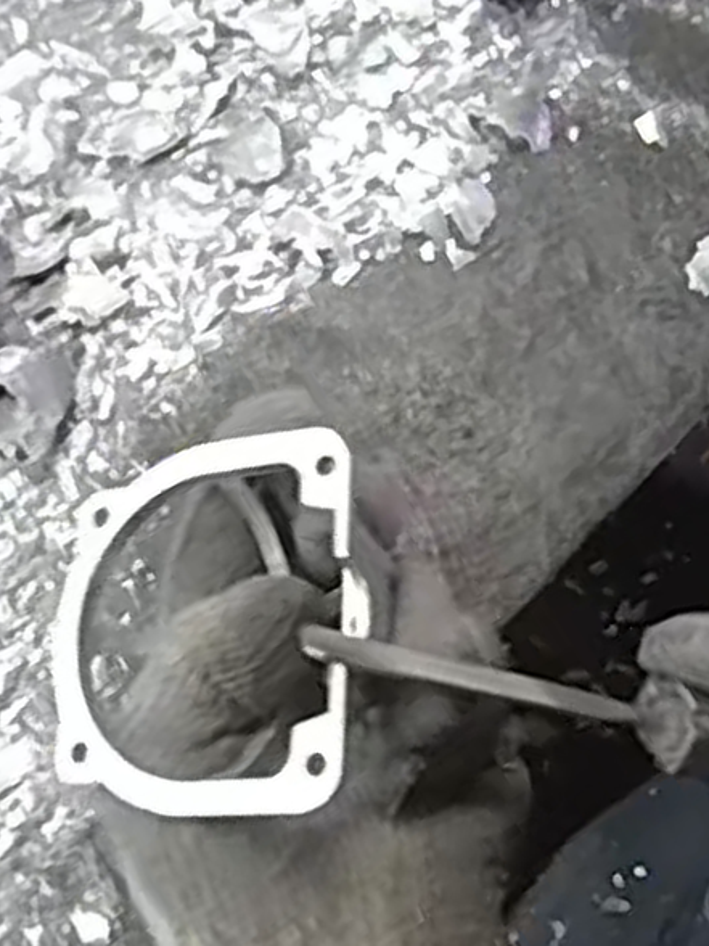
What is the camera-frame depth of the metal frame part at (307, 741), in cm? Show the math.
Edges: (211, 441), (211, 817)
Actual size across the view ≈ 8.8 cm
Size in pixels = 817 - 441 = 376 px
Focal length ≈ 1180 px
Distance from the camera = focal length × actual size / size in pixels = 1180 × 8.8 / 376 = 27.6 cm
